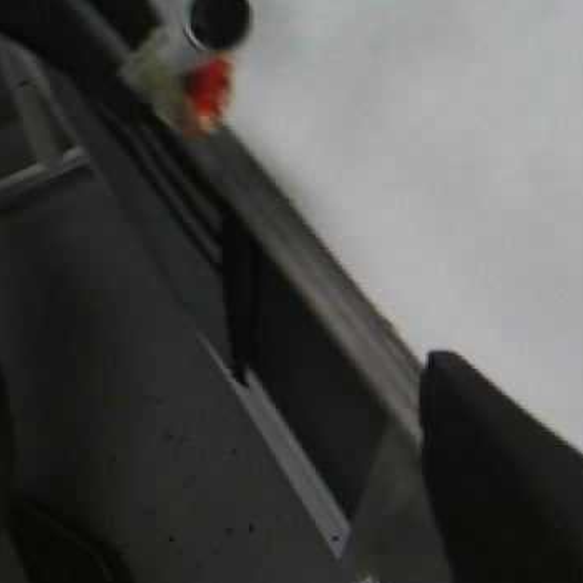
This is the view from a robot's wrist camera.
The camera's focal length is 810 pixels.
To center the gripper on the rail at (x=326, y=293), go left or right? Return JSON. Answer: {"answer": "right"}
How far away along the pointing direction is the rail at (x=326, y=293) from the gripper fingertips in millimetres? Return JSON. Answer: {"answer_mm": 149}
